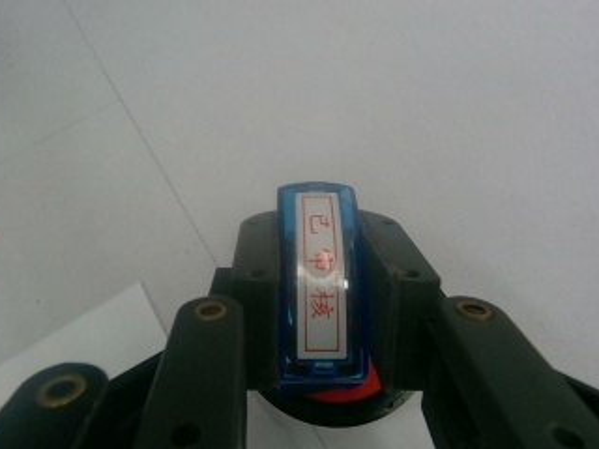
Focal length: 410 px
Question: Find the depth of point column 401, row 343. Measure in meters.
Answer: I'd estimate 0.076 meters.

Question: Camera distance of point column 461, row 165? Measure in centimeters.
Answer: It's roughly 17.4 centimeters from the lens.

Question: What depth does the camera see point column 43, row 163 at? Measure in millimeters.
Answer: Its depth is about 188 millimeters.

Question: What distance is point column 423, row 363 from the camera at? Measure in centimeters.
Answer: 7.6 centimeters from the camera.

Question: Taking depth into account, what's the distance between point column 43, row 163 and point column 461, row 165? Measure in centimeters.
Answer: Straight line: 19.1 centimeters.

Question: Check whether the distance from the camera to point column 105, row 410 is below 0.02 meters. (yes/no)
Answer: no

